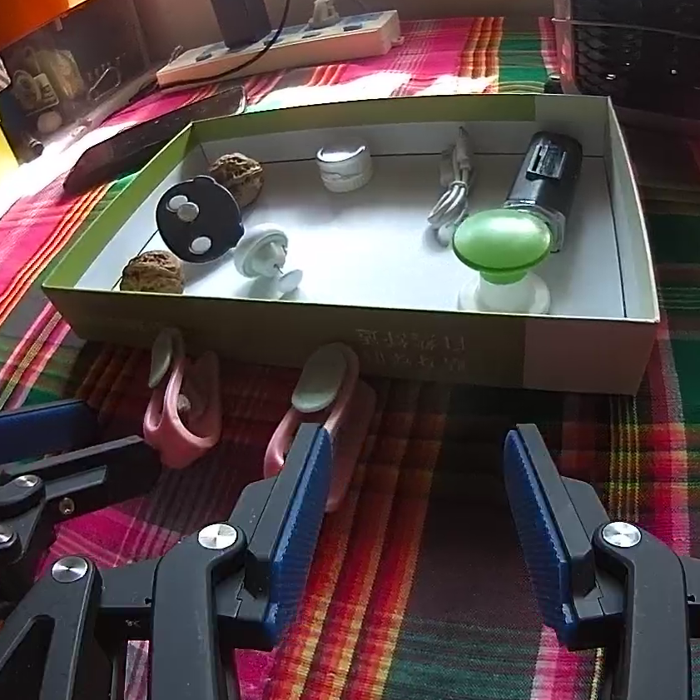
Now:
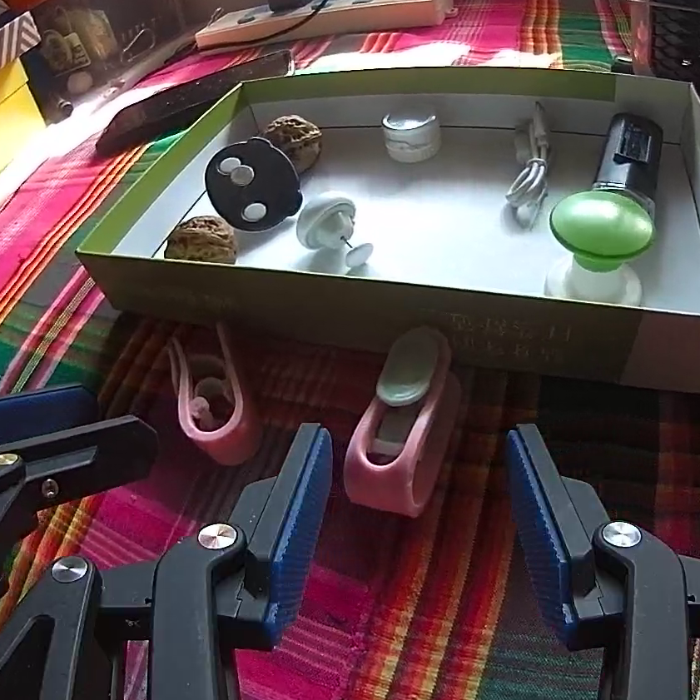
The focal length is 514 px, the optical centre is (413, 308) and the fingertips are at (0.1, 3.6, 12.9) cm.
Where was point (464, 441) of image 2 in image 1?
[377, 445]
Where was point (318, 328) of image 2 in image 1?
[255, 349]
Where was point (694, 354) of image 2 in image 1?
[588, 357]
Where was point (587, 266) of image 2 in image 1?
[490, 280]
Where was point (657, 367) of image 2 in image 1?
[556, 370]
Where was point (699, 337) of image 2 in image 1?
[593, 340]
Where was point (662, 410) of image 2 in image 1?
[567, 411]
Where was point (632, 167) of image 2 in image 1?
[544, 183]
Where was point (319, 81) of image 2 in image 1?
[260, 119]
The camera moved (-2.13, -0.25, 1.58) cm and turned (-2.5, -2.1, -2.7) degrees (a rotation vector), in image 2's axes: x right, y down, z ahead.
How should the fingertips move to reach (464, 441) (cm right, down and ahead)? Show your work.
Match in image 1: (377, 445)
Lens distortion: small
Without the rotation = (377, 445) rotated by (2.5, 2.1, 2.7) degrees = (390, 420)
Disparity in x = 390 - 464 = -74 px
Pixels from centre = 390 - 413 = -23 px
Depth = (focal length * move right - pixels from centre * move ahead) / disparity = (514 * (-2.13) - (-23) * 1.58) / (-74) = (-1094.82 - (-36.34)) / (-74) = -1058.48 / (-74) = 14.3 cm
Right of the camera: about 1.5 cm
Down from the camera: about 3.8 cm
Offset = (right, down, depth) - fingertips = (1.5, 3.8, 14.3) - (0.1, 3.6, 12.9) = (1.4, 0.2, 1.4) cm
Between the fingers? maybe
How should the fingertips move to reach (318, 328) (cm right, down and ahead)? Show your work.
Match in image 1: (255, 349)
Lens distortion: too large to triangulate
Depth: about 15.9 cm
Right of the camera = (x - centre x) * depth / focal length = (318 - 413) * 15.9 / 514 = -2.9 cm
Down from the camera = (y - centre y) * depth / focal length = (328 - 308) * 15.9 / 514 = 0.6 cm
Offset = (right, down, depth) - fingertips = (-2.9, 0.6, 15.9) - (0.1, 3.6, 12.9) = (-3.0, -3.0, 3.0) cm
Between the fingers? no
